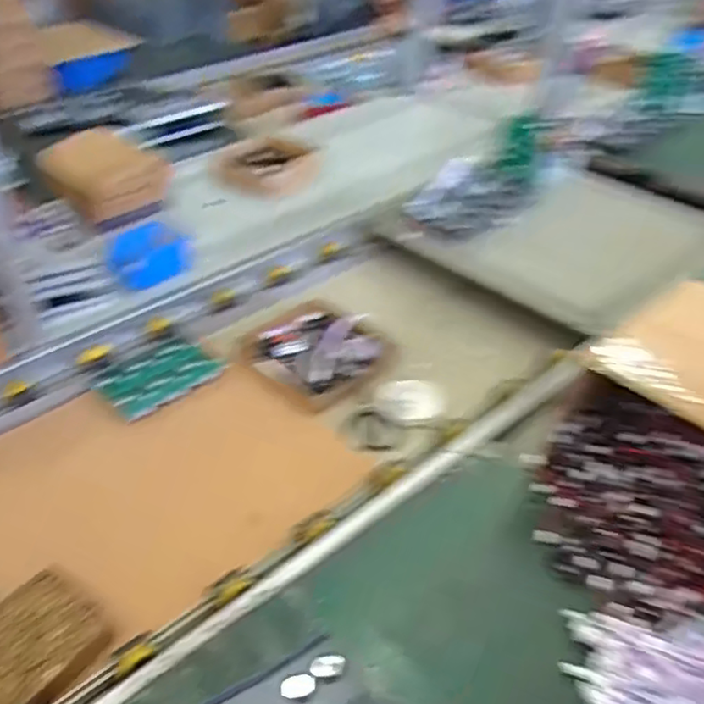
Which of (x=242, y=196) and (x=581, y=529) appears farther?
(x=242, y=196)

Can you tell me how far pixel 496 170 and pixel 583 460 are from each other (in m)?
0.948

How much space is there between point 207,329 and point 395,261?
0.448m

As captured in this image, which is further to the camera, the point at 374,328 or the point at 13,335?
the point at 374,328

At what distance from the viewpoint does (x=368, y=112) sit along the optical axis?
90.81 inches

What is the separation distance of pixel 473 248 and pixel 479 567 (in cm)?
81.5

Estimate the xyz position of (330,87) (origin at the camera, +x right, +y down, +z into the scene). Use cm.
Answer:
(-9.6, -92.8, 250.4)

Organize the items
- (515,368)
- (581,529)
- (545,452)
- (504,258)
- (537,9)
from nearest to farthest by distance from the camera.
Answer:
(581,529), (545,452), (515,368), (504,258), (537,9)

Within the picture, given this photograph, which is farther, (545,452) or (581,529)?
(545,452)

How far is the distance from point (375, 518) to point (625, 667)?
331mm

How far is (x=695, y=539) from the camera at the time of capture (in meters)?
0.795

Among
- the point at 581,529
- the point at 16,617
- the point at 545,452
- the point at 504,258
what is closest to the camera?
the point at 16,617

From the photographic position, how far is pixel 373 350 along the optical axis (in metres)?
1.211

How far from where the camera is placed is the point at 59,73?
2209mm

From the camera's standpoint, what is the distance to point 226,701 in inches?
22.80

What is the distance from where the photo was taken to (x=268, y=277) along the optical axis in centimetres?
134.8

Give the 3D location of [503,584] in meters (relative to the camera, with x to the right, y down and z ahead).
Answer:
(0.192, 0.299, 0.792)

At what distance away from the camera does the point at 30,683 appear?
64.4 cm

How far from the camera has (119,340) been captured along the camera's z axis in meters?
1.157

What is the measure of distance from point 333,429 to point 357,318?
259mm

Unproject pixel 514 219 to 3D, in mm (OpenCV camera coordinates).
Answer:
(352, -278, 1541)

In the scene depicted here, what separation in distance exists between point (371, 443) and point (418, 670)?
0.424 meters

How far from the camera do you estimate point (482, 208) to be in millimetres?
1576
